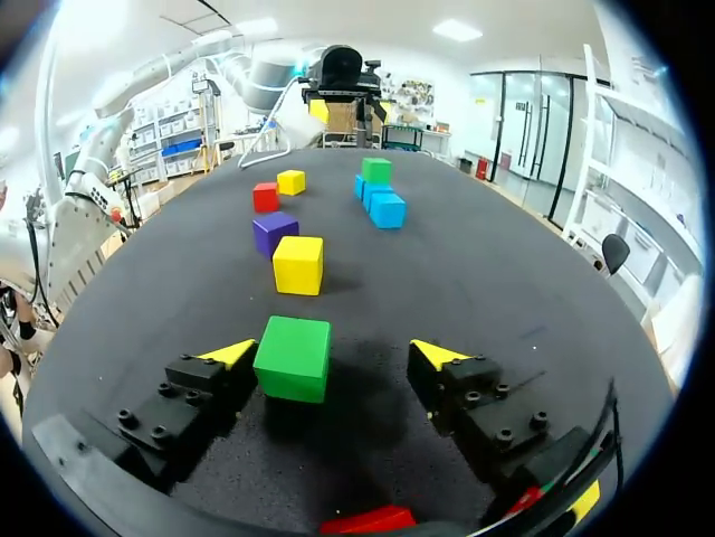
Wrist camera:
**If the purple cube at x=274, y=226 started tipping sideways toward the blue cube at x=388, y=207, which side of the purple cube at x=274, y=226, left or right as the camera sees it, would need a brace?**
right

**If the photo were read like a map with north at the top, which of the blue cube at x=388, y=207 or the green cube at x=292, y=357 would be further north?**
the blue cube

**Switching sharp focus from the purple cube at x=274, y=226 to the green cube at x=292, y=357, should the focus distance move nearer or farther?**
nearer

